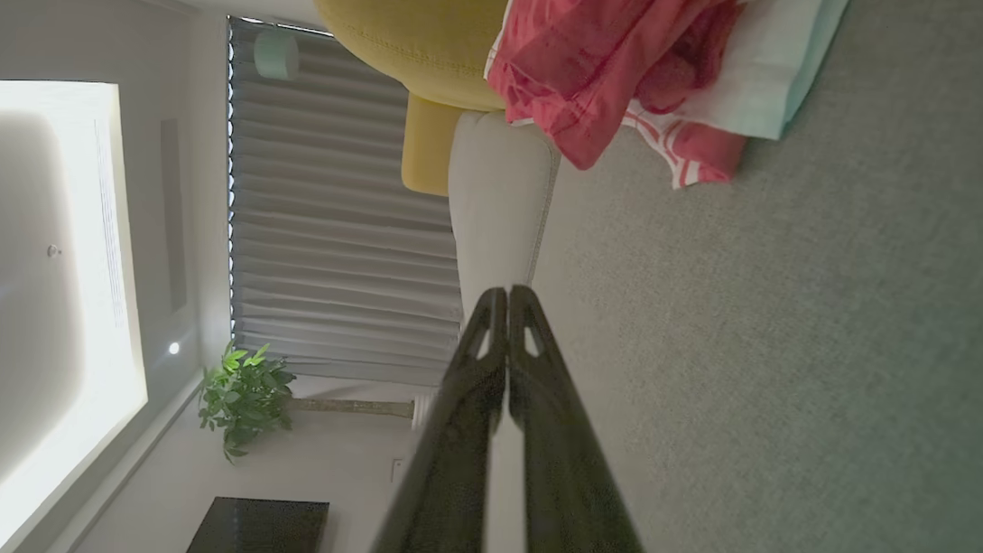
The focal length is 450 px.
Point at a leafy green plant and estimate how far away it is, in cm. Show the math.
Position in the image: (244, 386)
Endpoints: (223, 357), (265, 431)
Apparent size = sqrt((265 - 223)^2 + (431 - 357)^2) = 85 px
Physical size ≈ 67.0 cm
Depth = focal length * physical size / apparent size = 450 * 67.0 / 85 = 354.7 cm
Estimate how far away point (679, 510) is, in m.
0.185
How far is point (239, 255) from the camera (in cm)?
384.7
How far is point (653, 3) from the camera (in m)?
0.149
